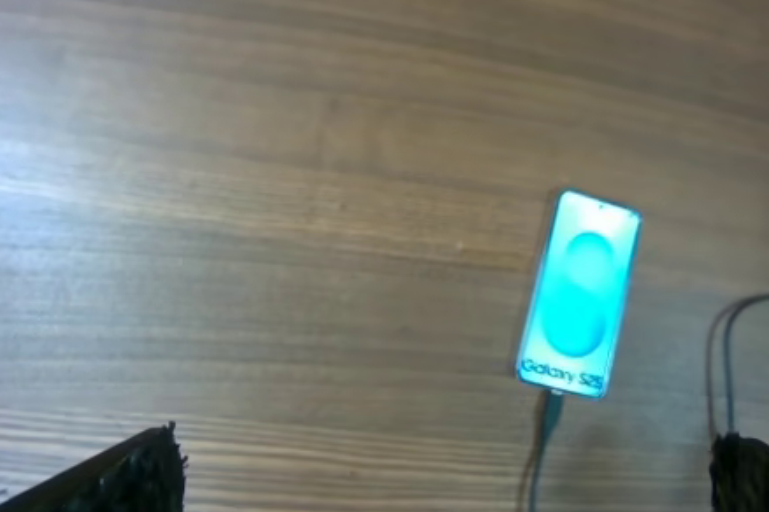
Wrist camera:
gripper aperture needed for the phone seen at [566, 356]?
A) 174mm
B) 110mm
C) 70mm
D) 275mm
C

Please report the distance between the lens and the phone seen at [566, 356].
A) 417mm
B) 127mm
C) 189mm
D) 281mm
A

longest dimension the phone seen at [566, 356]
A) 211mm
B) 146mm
B

